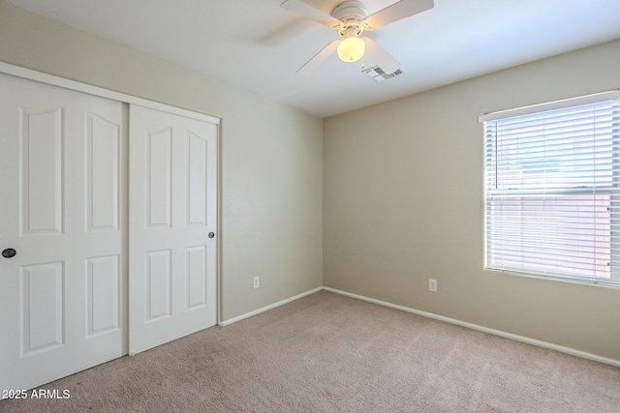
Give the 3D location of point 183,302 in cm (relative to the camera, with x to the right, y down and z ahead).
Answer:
(-116, 88, 262)

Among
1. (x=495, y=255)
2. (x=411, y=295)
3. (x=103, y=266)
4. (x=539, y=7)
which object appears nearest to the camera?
(x=539, y=7)

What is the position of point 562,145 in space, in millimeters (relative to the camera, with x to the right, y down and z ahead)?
(2079, -503, 2352)

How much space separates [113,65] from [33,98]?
0.57 meters

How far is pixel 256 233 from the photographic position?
321 cm

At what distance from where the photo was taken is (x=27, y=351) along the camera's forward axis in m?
1.84

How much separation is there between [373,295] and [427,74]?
2.52m

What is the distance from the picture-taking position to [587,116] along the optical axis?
2.25 m

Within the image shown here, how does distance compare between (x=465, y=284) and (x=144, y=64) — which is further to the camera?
(x=465, y=284)

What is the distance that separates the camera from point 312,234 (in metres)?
3.96

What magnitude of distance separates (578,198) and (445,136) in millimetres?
1202

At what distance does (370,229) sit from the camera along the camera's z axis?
11.7ft

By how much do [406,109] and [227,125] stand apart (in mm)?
1972

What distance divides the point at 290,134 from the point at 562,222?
2839 millimetres

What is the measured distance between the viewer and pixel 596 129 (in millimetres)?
2221

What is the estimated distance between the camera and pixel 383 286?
3447mm

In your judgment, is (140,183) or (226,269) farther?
(226,269)

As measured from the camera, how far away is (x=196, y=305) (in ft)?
8.89

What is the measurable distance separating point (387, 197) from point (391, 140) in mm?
673

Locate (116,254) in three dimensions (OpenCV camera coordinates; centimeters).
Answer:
(-150, 38, 222)

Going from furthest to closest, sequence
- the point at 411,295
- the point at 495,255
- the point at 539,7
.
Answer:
1. the point at 411,295
2. the point at 495,255
3. the point at 539,7

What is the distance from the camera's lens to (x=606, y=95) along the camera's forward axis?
2.15m

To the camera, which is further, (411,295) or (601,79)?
(411,295)
